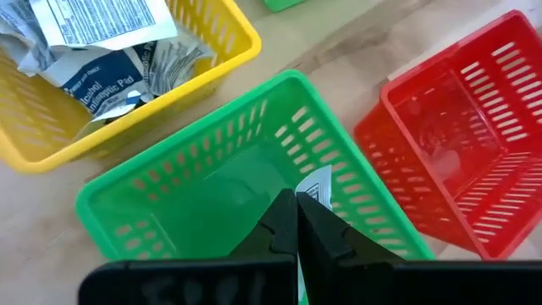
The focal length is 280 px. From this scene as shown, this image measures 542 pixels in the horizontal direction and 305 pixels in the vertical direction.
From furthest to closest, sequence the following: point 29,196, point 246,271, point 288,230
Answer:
point 29,196 → point 288,230 → point 246,271

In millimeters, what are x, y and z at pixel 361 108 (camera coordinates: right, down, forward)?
(70, -38, 218)

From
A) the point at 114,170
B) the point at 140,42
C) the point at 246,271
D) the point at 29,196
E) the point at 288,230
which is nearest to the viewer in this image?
the point at 246,271

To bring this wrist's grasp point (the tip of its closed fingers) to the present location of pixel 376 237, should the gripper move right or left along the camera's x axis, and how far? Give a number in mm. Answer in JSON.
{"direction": "right", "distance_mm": 51}

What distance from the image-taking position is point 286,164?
0.191 metres

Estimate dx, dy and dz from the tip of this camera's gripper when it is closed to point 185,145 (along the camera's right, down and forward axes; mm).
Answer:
(-49, -24, 13)

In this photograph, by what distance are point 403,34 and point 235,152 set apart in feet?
0.629

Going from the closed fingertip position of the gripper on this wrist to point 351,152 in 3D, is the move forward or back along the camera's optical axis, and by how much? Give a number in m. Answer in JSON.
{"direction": "forward", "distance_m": 0.030}

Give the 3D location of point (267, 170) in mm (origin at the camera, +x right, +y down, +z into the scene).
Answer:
(-4, 11, 190)

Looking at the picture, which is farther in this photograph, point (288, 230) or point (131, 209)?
point (131, 209)

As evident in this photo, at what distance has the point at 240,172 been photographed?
0.610 ft

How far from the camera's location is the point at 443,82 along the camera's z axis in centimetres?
25.2

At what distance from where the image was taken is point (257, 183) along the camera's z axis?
0.615ft

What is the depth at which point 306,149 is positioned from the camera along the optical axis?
0.167m

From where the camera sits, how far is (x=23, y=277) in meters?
0.145

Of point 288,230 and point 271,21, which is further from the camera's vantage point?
point 271,21

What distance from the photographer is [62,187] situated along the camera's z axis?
16.1 centimetres

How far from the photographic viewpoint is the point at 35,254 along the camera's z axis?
149mm

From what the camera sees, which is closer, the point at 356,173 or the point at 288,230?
the point at 288,230

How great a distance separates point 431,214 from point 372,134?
6.6 cm

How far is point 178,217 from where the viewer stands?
0.550ft

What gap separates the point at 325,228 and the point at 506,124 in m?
0.263

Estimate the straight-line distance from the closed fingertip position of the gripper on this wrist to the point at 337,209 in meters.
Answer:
0.076

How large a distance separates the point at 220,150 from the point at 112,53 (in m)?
0.072

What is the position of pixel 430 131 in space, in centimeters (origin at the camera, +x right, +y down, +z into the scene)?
(13.8, -2.1, 23.9)

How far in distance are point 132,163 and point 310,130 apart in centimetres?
9.1

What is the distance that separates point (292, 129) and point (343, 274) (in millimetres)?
117
